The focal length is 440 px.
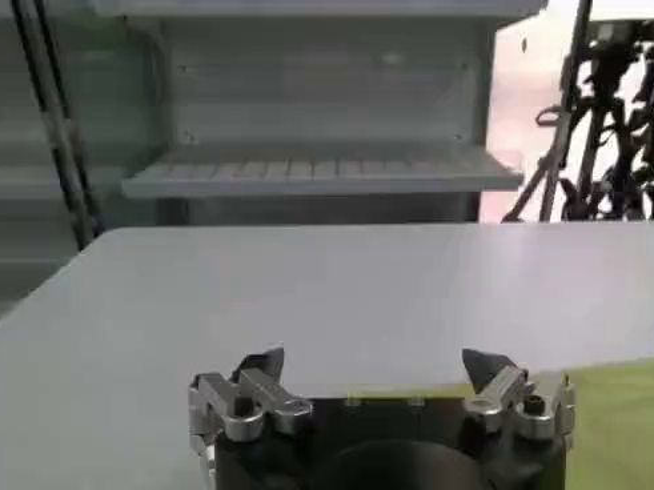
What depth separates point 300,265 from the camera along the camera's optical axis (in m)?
0.469

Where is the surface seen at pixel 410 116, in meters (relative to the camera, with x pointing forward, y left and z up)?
(1.271, -0.245, 0.373)

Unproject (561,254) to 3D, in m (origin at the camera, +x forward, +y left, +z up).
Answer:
(0.476, -0.262, -0.011)

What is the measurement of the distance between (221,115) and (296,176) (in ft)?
1.348

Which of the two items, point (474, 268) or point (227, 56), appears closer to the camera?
point (474, 268)

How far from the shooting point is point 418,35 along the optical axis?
3.890 feet

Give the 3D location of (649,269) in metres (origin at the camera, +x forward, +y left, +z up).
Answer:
(0.440, -0.337, -0.026)

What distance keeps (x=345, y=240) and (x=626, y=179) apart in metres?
0.842

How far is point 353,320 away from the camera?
37.3 cm

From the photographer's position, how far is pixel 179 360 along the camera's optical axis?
333 mm

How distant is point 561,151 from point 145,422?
34.06 inches

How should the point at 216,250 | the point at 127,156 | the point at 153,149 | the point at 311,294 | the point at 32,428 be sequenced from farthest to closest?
the point at 153,149
the point at 127,156
the point at 216,250
the point at 311,294
the point at 32,428

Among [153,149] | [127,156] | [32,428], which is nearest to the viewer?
[32,428]

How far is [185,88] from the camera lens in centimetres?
123.7

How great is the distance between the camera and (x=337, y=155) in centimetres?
115.1

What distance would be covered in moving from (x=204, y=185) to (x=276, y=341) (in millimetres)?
702

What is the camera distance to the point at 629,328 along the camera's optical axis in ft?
1.146

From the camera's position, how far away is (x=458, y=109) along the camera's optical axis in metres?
1.262

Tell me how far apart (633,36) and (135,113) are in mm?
1164

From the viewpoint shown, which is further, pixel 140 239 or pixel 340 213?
pixel 340 213

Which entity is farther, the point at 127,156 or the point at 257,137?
the point at 257,137

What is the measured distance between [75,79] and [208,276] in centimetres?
62.5

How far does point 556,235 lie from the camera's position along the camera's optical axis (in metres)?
0.526
